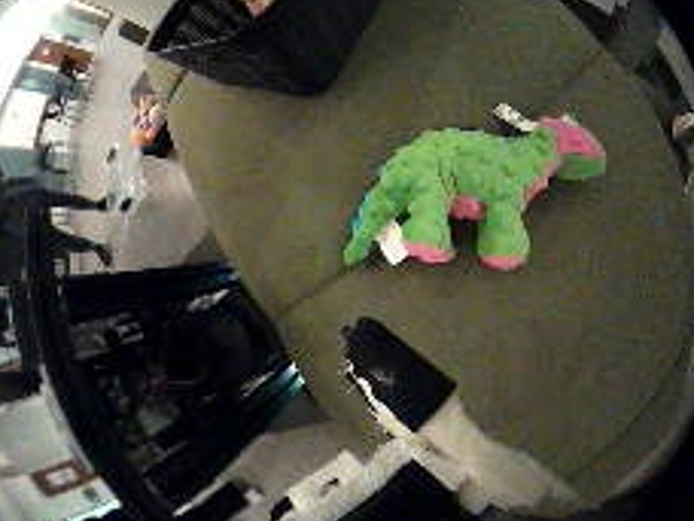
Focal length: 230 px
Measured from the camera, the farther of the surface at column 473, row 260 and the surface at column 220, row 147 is the surface at column 220, row 147.
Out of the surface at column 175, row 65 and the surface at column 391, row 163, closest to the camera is the surface at column 391, row 163.
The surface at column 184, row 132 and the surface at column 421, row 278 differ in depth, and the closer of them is the surface at column 421, row 278.
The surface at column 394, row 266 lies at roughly 10.3 in from the camera.
